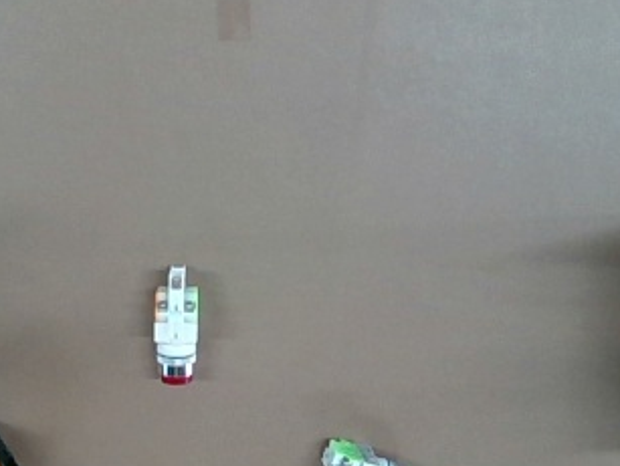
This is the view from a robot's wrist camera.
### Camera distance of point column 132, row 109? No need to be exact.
about 546 mm

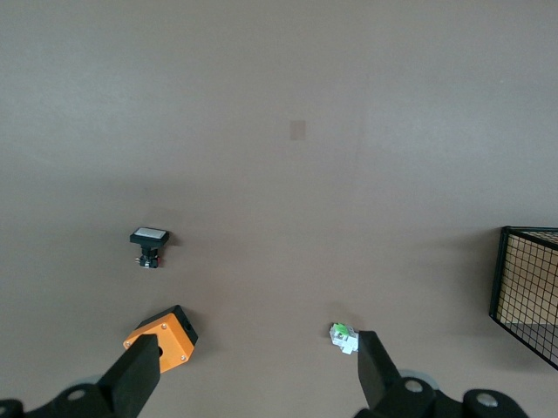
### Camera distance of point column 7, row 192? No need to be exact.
about 534 mm

